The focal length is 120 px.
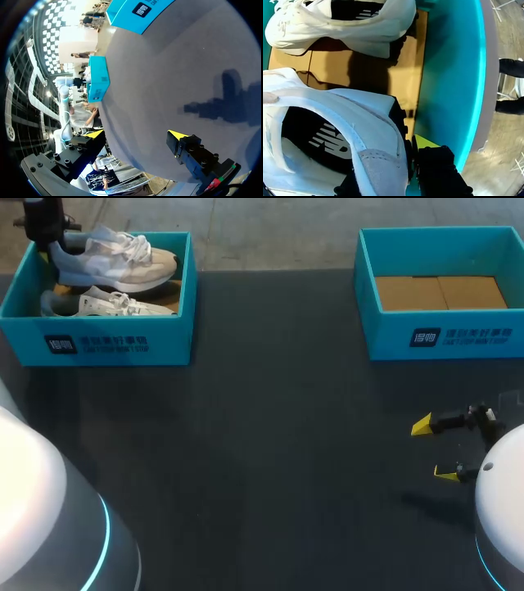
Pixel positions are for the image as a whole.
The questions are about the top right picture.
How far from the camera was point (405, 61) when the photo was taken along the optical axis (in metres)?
0.20

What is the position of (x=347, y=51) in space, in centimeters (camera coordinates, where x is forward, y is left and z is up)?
(19.0, 8.2, 7.8)

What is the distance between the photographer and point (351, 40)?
0.15 meters

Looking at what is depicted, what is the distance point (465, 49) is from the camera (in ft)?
0.31

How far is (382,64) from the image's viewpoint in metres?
0.20

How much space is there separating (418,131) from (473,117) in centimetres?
12.5

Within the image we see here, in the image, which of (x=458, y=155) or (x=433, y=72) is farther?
(x=433, y=72)

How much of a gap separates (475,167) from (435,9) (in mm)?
2018

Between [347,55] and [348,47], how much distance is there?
0.01m

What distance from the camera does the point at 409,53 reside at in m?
0.20

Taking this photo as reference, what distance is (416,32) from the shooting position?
0.646 ft

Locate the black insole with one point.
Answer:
(319, 140)

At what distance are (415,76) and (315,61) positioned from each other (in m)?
0.18

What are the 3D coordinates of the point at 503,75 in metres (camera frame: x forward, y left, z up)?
(1.133, -1.481, 0.265)

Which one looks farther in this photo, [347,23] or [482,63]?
[347,23]

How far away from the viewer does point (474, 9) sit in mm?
72

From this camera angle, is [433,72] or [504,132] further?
[504,132]

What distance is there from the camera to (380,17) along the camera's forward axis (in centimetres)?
9.5
